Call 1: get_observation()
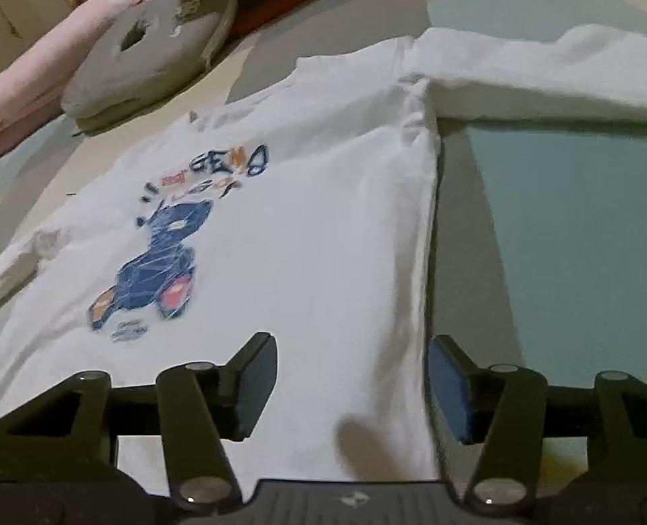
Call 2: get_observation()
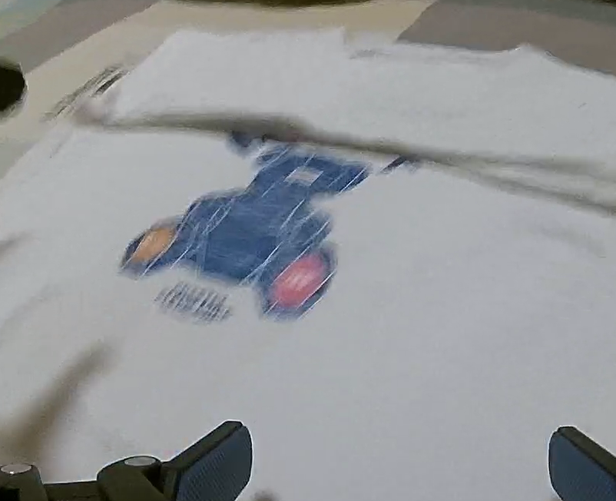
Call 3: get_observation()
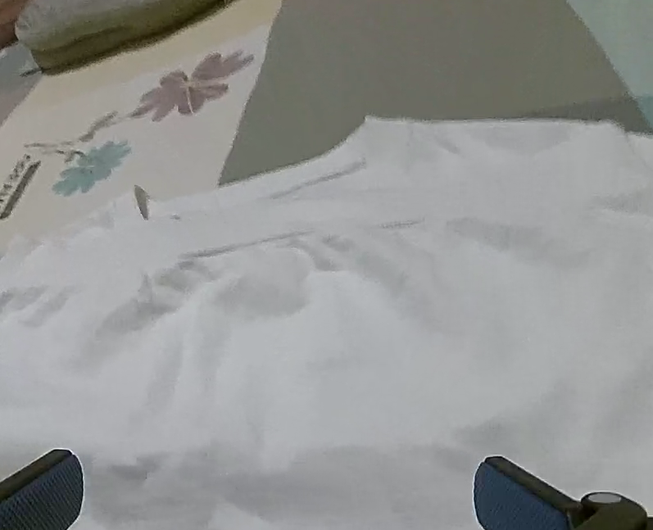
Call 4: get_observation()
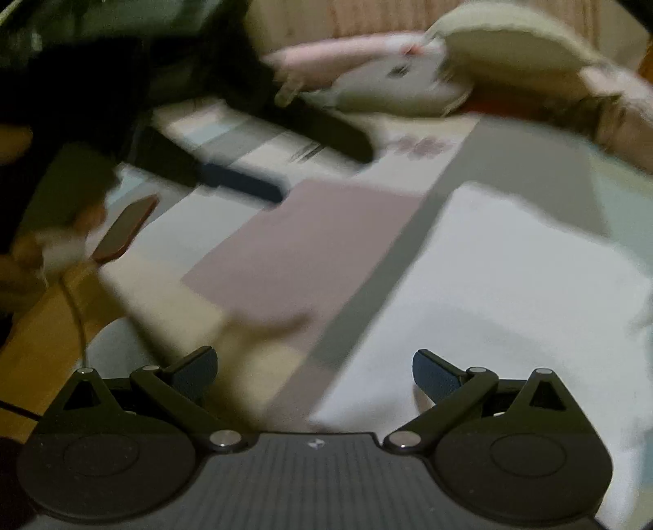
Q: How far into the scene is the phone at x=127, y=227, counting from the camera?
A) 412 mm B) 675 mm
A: A)
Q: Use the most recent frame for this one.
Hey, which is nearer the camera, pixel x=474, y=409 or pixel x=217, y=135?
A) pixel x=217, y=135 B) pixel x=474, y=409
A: B)
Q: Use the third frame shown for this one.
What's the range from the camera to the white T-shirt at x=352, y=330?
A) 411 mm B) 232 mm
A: B)
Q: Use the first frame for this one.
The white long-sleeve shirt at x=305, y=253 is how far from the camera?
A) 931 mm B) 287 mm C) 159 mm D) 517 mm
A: B)
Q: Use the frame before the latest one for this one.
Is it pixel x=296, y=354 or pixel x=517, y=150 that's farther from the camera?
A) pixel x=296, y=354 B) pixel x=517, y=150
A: B)
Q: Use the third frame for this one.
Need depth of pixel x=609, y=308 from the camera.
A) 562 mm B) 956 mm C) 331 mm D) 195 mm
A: D)
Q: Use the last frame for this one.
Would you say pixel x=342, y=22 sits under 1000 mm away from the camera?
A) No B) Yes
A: A)
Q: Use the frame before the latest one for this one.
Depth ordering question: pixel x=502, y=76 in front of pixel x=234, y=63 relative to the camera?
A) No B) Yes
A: B)
